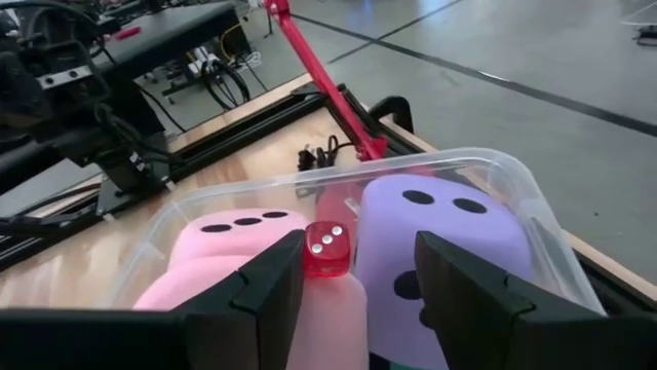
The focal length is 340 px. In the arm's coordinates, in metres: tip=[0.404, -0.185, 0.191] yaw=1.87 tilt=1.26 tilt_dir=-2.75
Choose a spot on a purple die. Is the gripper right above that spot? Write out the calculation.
Purple die: at (412, 204)
Going straight down, the gripper lands at: (398, 353)
Gap right in the image: about 0.021 m
Gap up in the image: about 0.048 m
Image right, in the arm's axes = (cos(yaw), sin(yaw)) = (cos(1.87), sin(1.87)) = (-0.295, 0.956)
Image up, in the arm's axes = (-sin(yaw), cos(yaw)) = (-0.956, -0.295)
Move = gap right * image right + gap up * image up = 0.021 * (-0.295, 0.956) + 0.048 * (-0.956, -0.295) = (-0.052, 0.006) m
New position = tip + move = (0.404, -0.185) + (-0.052, 0.006) = (0.352, -0.179) m
Distance to move = sqrt((-0.052)^2 + 0.006^2) = 0.052 m
Lined up (within 0.02 m)? 0.052 >= 0.02, so no
